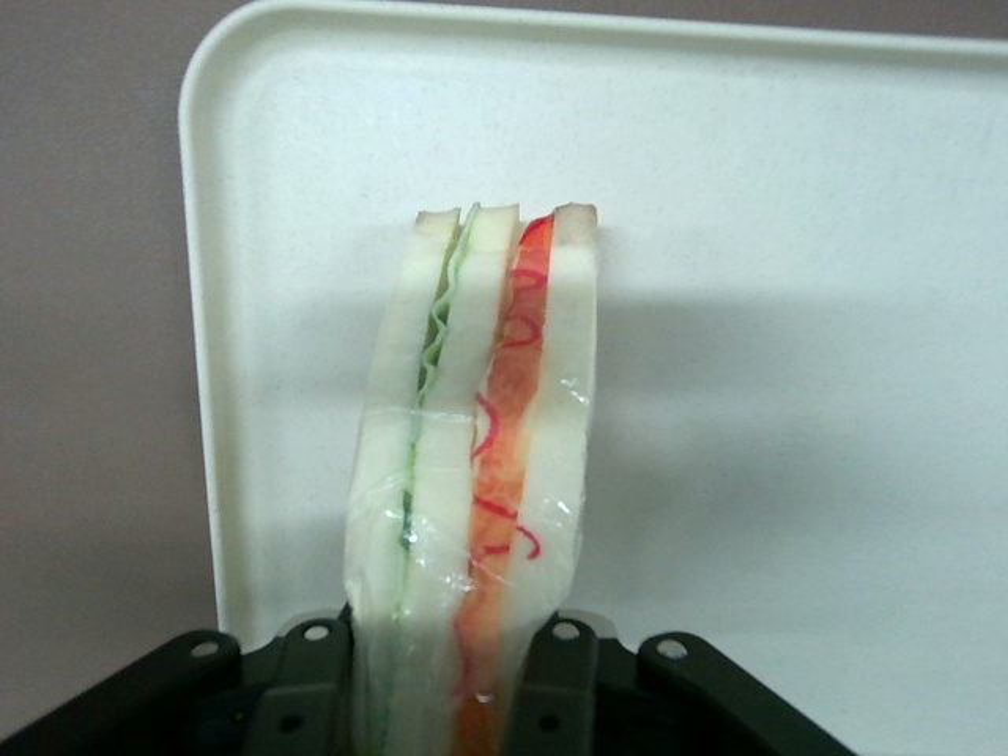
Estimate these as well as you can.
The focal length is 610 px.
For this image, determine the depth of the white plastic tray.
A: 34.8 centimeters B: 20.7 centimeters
B
